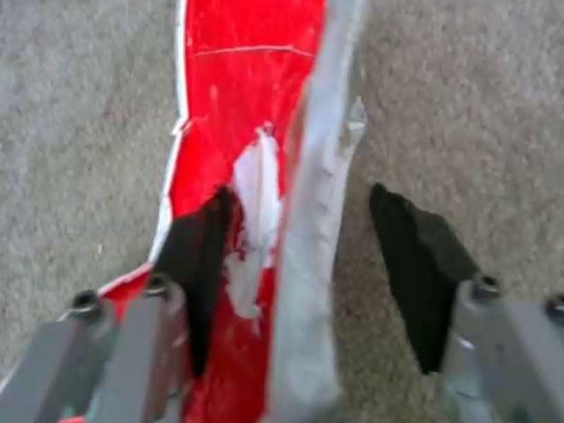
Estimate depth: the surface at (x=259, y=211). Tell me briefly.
120 millimeters.
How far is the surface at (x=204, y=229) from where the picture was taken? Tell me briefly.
The surface at (x=204, y=229) sits about 97 millimeters away.
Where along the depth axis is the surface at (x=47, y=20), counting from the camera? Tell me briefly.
I'd say 153 millimeters.
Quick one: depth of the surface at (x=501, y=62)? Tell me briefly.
Around 124 millimeters.
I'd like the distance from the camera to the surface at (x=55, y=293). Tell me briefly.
I'd estimate 133 millimeters.
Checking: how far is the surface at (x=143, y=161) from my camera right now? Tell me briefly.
Somewhere near 137 millimeters.
